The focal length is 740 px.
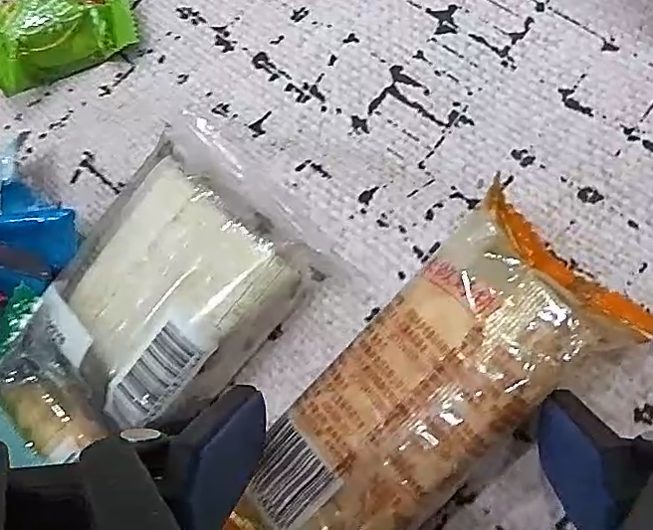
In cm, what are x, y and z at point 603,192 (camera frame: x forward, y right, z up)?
(17.3, 6.8, 1.7)

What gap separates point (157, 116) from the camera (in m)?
0.226

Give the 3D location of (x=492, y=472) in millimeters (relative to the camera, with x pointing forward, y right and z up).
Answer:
(158, 36, -47)

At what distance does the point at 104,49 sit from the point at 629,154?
0.562 ft

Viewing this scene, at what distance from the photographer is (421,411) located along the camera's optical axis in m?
0.146

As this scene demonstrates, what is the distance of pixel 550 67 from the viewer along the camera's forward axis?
7.43 inches

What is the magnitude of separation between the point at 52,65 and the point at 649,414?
8.30 inches

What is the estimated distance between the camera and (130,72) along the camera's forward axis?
24.0 centimetres

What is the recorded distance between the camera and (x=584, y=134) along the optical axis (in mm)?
180

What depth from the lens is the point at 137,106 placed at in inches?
9.07

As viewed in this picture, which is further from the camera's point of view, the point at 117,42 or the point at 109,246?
the point at 117,42

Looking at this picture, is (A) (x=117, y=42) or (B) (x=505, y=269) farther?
(A) (x=117, y=42)

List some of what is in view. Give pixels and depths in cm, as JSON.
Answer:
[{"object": "orange cracker packet", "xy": [441, 374], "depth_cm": 14.7}]

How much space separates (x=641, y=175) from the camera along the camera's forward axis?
0.553ft

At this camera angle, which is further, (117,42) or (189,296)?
(117,42)

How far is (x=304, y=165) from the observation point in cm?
20.0
